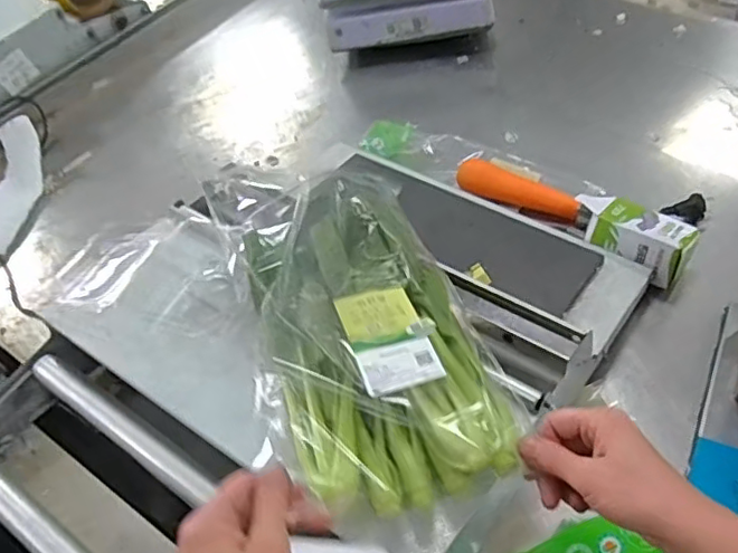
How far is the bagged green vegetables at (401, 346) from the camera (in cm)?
56.2
